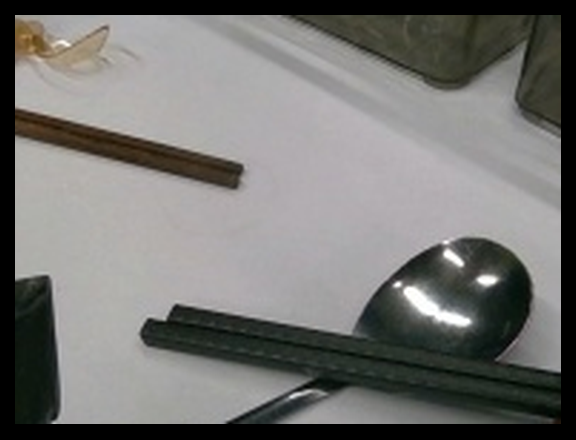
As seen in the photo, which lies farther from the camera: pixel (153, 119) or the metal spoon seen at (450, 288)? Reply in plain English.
Pixel (153, 119) sits farther back.
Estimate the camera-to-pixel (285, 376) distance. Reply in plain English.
163 mm from the camera.
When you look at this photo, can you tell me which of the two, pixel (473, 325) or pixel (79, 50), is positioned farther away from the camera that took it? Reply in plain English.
The more distant is pixel (79, 50).
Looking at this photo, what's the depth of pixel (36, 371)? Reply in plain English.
That's 79 mm.
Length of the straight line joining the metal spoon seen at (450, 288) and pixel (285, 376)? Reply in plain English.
I get 49 mm.
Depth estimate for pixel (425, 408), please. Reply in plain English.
Roughly 153 mm.
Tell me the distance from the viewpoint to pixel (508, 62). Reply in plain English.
It's about 254 mm away.
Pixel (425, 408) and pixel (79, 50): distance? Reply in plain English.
Just about 219 mm.
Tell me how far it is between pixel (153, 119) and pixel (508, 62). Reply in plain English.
144 mm
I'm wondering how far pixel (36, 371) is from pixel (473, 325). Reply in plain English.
Close to 109 mm.
